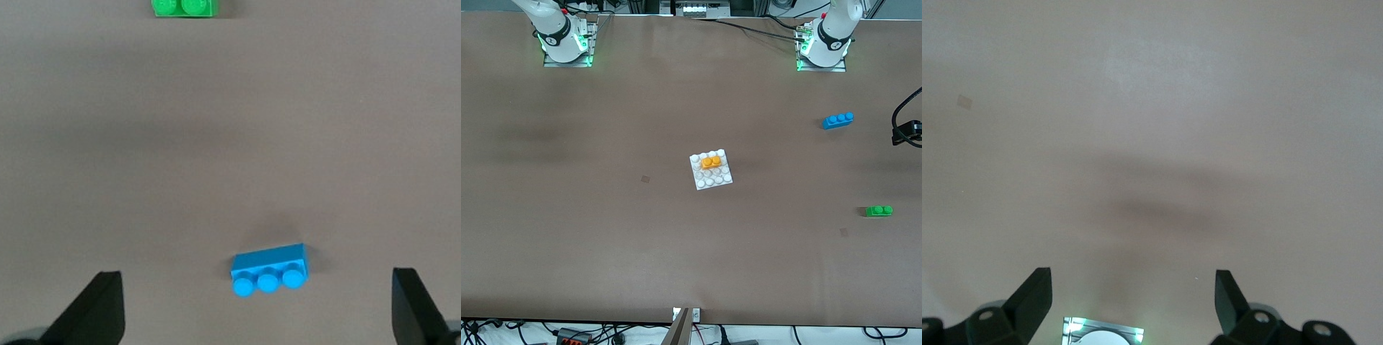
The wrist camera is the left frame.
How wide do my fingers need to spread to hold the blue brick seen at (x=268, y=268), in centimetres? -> 5.6 cm
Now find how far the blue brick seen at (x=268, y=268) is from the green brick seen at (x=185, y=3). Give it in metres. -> 0.335 m
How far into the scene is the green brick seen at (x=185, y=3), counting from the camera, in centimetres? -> 47.6 cm
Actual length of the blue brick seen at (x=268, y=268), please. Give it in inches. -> 3.9 in
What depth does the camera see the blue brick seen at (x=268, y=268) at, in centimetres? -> 56.7 cm
